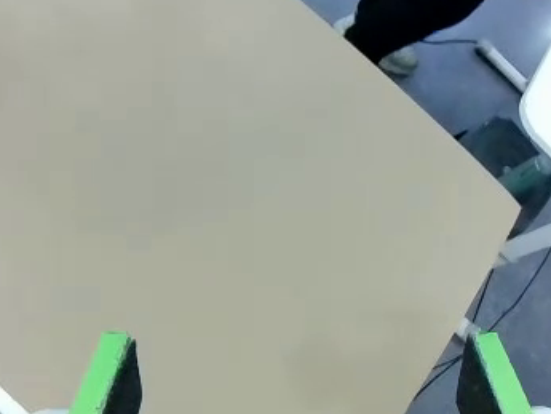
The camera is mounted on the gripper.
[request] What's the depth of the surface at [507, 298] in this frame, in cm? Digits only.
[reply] 178.7
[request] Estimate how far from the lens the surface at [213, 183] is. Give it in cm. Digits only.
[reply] 63.9
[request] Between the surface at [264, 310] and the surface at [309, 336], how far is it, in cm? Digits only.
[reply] 5.7
